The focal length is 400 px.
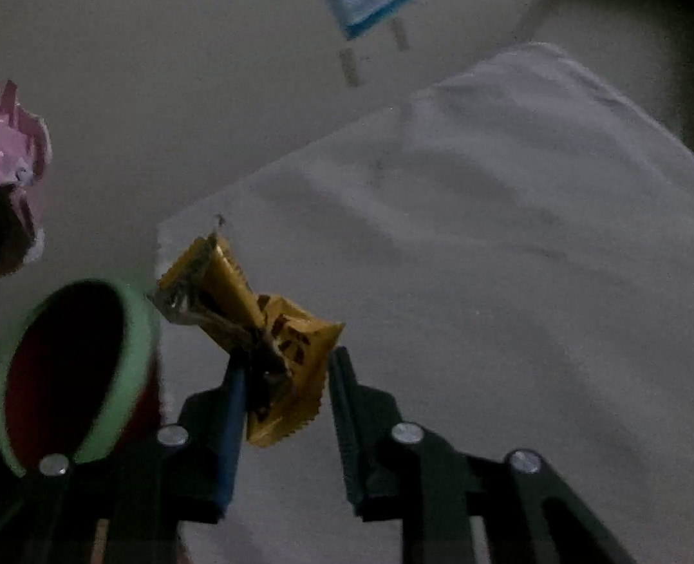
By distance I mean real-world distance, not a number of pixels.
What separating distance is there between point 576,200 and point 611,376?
0.474 ft

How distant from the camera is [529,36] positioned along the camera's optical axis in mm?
1152

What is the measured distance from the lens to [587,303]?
9.40 inches

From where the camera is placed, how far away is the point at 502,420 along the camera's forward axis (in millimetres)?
221

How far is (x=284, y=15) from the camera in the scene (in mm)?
524

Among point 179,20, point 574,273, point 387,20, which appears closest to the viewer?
point 574,273

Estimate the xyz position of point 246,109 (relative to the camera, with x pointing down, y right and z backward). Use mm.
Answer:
(-271, -152, -568)

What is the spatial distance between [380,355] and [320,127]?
549mm

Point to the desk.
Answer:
[515,255]

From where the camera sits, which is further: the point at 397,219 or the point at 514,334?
the point at 397,219

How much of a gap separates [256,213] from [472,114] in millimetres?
240

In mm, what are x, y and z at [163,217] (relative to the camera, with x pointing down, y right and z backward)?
(-97, -277, -550)

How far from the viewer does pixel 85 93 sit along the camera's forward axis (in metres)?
0.38

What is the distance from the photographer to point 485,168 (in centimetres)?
32.3

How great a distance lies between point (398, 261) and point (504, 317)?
0.301 ft

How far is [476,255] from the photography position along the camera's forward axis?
284 millimetres

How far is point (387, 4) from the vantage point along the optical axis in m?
0.66

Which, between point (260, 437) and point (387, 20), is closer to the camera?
point (260, 437)
